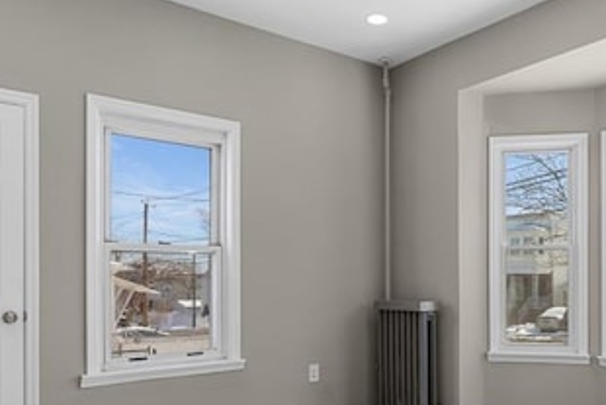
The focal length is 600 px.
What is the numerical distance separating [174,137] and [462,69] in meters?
2.08

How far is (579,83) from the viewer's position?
4.18 meters

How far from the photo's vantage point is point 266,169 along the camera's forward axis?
449 centimetres

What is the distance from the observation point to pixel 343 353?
4.66 metres

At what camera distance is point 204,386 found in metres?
4.04

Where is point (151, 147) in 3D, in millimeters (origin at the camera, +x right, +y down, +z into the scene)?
(-939, -332, 4184)

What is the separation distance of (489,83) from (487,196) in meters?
0.85

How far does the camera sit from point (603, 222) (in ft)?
13.3

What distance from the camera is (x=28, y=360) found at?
3512 mm

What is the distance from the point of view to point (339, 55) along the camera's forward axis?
4941 mm

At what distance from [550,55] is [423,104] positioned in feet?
3.96

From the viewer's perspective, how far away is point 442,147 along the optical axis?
456cm

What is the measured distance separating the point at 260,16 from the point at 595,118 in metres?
2.48

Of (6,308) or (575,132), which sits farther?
(575,132)

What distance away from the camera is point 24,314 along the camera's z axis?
139 inches

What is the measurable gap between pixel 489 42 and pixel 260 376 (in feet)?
9.36

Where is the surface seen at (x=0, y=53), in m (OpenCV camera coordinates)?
(-1.57, -0.76, 3.66)

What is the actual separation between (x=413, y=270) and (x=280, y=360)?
1.26 meters

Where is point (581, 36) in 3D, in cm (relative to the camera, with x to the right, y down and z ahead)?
(170, -101, 357)

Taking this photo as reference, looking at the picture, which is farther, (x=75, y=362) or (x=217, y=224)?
(x=217, y=224)

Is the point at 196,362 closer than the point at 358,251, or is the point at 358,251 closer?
the point at 196,362
